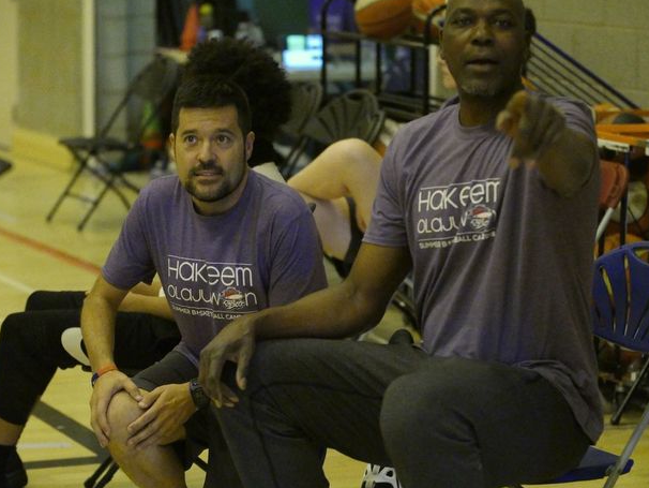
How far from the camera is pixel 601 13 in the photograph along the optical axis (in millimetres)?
8829

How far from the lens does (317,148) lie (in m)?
9.90

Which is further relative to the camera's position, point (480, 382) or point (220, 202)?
point (220, 202)

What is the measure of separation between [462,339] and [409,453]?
0.40 meters

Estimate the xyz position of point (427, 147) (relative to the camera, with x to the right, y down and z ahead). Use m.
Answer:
(0.21, -0.20, 3.98)

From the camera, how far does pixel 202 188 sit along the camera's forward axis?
176 inches

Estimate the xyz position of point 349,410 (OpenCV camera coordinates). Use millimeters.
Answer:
(48, 319, 3770)

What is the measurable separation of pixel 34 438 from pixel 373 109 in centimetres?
251

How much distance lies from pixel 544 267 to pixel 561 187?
207mm

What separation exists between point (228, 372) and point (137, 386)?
659 millimetres

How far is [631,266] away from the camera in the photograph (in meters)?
4.90

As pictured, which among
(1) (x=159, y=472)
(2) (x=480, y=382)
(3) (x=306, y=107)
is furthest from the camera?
(3) (x=306, y=107)

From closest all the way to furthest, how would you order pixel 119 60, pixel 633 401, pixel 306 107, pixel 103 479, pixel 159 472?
pixel 159 472 → pixel 103 479 → pixel 633 401 → pixel 306 107 → pixel 119 60

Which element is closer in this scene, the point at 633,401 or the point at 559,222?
the point at 559,222

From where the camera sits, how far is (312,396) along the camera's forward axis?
3.77 m

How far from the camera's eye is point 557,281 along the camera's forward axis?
3709 mm

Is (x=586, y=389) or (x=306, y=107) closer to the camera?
(x=586, y=389)

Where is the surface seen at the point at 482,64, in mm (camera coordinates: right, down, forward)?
(309, -349, 3828)

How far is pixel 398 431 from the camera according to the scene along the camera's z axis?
3458mm

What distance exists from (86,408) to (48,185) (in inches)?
283

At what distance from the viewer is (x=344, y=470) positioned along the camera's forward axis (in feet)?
19.7

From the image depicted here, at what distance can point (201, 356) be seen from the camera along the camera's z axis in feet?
12.8

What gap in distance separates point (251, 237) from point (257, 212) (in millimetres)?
67
